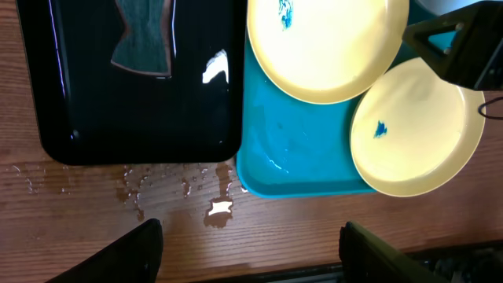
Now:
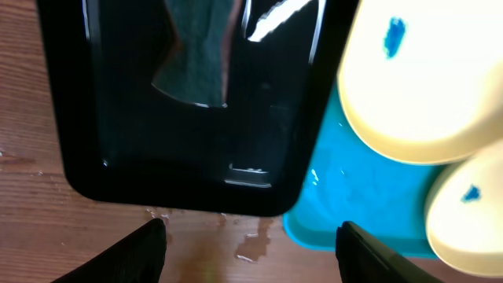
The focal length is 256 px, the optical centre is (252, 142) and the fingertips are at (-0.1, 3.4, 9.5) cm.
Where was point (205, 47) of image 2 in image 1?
[148, 27]
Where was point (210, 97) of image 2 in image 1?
[158, 65]
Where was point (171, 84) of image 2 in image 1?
[126, 58]
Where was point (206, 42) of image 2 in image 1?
[148, 23]
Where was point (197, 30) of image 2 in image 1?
[140, 13]
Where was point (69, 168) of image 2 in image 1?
[45, 138]
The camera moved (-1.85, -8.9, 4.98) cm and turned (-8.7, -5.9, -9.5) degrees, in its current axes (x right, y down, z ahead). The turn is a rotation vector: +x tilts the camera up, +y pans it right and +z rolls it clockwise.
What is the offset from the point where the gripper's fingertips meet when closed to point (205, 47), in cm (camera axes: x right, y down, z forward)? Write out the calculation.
In image 1: (148, 27)
Lens distortion: small
Without the rotation = (148, 27) rotated by (8.7, 5.9, 9.5) degrees = (194, -33)
Parallax in y = -33 - 47 = -80 px
Pixels from centre = -33 - 142 = -175 px
Depth = (focal length · move down - pixels from centre · move ahead) / parallax = (256 · (-8.9) - (-175) · 4.98) / (-80) = (-2278.4 - (-871.5)) / (-80) = -1406.9 / (-80) = 17.6 cm
Right of the camera = (x - centre x) · depth / focal length = (205 - 252) · 17.6 / 256 = -3.2 cm
Down from the camera = (y - centre y) · depth / focal length = (47 - 142) · 17.6 / 256 = -6.5 cm
Offset = (right, down, depth) - fingertips = (-3.2, -6.5, 17.6) - (-0.1, 3.4, 9.5) = (-3.1, -9.9, 8.1) cm
If I closed now, would that point be between the fingertips? no
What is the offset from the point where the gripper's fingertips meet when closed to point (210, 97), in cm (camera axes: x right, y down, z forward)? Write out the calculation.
In image 1: (158, 65)
Lens distortion: small
Without the rotation = (158, 65) rotated by (8.7, 5.9, 9.5) degrees = (199, 10)
Parallax in y = 10 - 97 = -87 px
Pixels from centre = 10 - 142 = -132 px
Depth = (focal length · move down - pixels from centre · move ahead) / parallax = (256 · (-8.9) - (-132) · 4.98) / (-87) = (-2278.4 - (-657.36)) / (-87) = -1621.04 / (-87) = 18.6 cm
Right of the camera = (x - centre x) · depth / focal length = (210 - 252) · 18.6 / 256 = -3.1 cm
Down from the camera = (y - centre y) · depth / focal length = (97 - 142) · 18.6 / 256 = -3.3 cm
Offset = (right, down, depth) - fingertips = (-3.1, -3.3, 18.6) - (-0.1, 3.4, 9.5) = (-3.0, -6.7, 9.1) cm
If I closed now, would that point be between the fingertips? no
